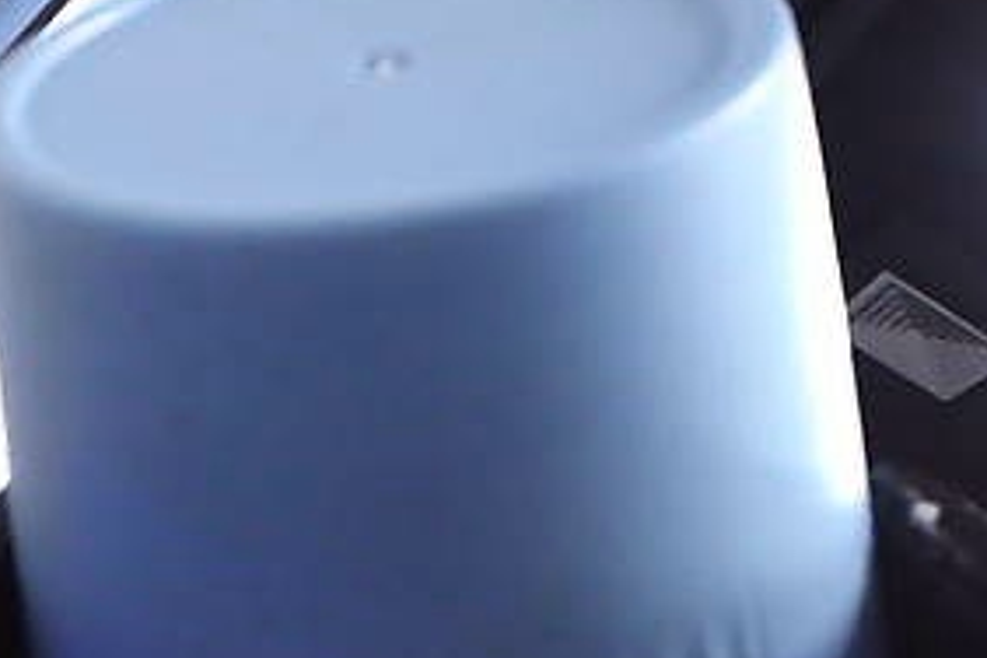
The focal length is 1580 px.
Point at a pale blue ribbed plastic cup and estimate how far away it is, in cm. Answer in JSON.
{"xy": [432, 481], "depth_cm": 9.1}
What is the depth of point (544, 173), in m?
0.09
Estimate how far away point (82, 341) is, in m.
0.10
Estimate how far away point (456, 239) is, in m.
0.09
